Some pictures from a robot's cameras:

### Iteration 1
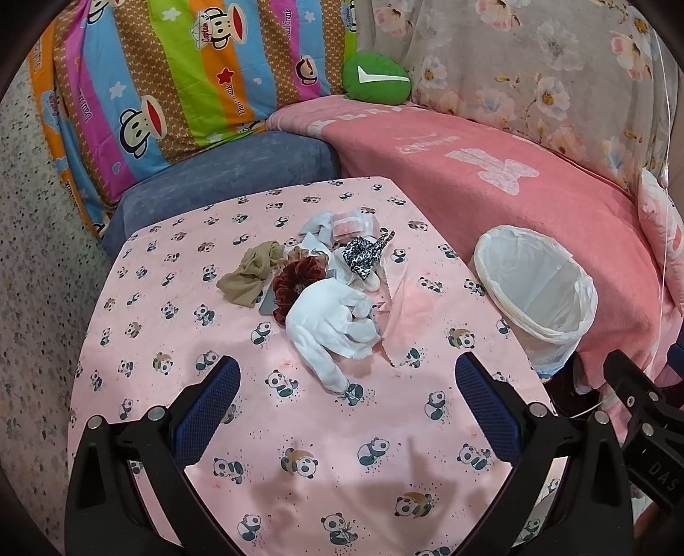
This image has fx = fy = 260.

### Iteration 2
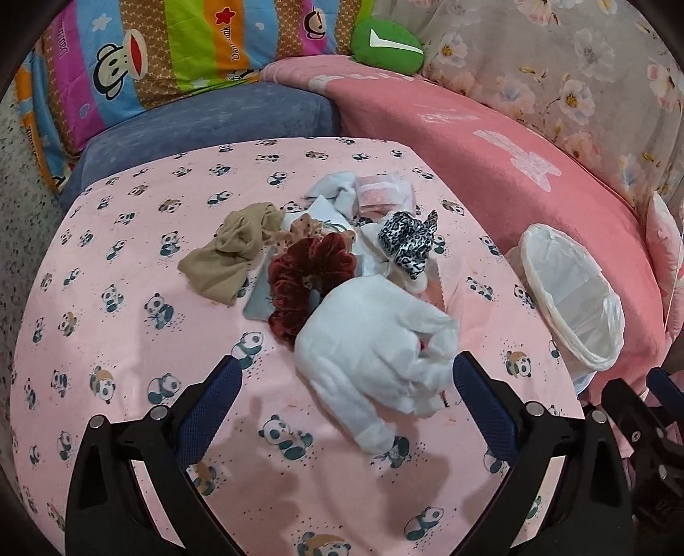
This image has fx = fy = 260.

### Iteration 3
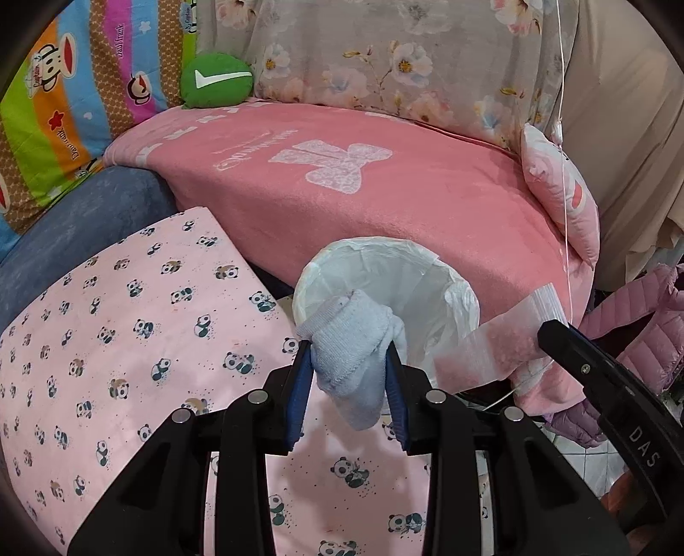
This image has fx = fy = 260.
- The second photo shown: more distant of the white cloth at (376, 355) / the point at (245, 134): the point at (245, 134)
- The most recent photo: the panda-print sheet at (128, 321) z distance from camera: 26.5 centimetres
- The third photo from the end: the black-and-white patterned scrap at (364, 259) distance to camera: 31.2 centimetres
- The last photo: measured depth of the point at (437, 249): 40.0 centimetres
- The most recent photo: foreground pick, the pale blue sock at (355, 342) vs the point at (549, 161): the pale blue sock at (355, 342)
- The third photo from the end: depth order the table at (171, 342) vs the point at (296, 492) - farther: the table at (171, 342)
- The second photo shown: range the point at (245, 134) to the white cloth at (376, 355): 59.2 centimetres
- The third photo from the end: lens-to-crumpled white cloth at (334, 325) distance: 24.0 centimetres
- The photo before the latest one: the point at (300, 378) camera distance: 17.8 centimetres
